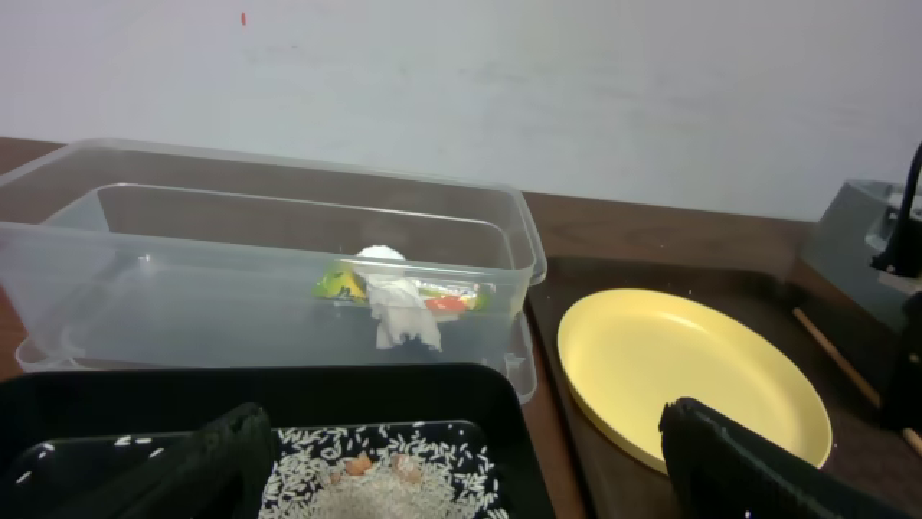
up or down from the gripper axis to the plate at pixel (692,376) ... down
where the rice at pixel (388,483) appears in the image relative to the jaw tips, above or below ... below
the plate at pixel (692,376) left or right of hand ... right
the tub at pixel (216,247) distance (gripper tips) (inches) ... 7
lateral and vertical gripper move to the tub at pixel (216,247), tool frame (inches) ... left 5; down 1
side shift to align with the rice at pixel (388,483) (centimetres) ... left 4
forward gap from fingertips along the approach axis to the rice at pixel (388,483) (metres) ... 0.10
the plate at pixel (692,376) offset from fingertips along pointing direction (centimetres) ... 20
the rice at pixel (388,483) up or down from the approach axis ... down
